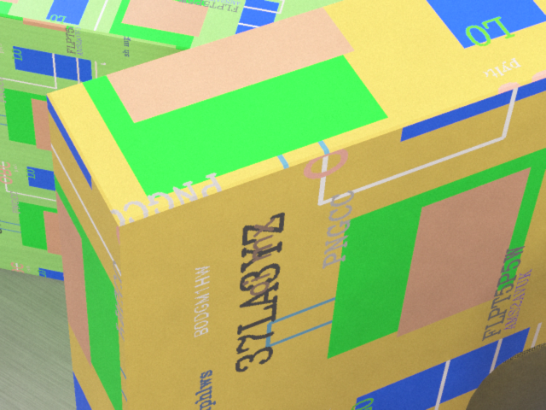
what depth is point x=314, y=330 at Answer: 511 millimetres
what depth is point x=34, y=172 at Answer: 708 millimetres
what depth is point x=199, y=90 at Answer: 452 millimetres
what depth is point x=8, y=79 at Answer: 662 millimetres
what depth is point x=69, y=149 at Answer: 445 millimetres
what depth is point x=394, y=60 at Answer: 464 millimetres
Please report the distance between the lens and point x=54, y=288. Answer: 768 millimetres
